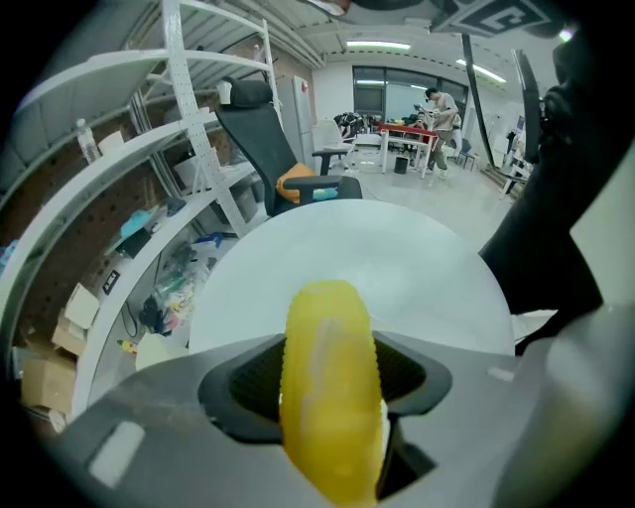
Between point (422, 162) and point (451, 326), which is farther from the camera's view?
point (422, 162)

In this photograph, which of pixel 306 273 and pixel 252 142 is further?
pixel 252 142

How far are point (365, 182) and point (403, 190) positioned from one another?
0.516 metres

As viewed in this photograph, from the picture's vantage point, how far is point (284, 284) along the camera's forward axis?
24.1cm

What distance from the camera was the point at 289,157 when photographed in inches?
33.03

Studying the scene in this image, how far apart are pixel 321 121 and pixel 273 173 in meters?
2.131

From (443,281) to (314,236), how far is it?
9.78 inches

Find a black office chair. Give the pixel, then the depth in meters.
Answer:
(263, 130), 0.622 meters

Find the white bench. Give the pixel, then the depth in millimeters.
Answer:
[437, 278], 216 millimeters

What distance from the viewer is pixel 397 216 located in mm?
308

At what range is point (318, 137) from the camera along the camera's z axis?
209.0 cm

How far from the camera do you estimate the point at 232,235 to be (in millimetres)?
1084

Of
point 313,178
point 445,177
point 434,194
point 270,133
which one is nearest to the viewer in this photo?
point 313,178

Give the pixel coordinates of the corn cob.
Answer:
(330,397)

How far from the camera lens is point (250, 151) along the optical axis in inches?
21.94

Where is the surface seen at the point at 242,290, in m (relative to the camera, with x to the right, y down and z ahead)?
(-0.132, 0.053, 0.228)

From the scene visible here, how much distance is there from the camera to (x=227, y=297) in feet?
0.711

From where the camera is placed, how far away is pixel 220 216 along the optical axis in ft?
3.739

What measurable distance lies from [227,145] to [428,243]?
6.358ft

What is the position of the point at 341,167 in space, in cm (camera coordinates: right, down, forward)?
(32.5, -151.9, 226.0)
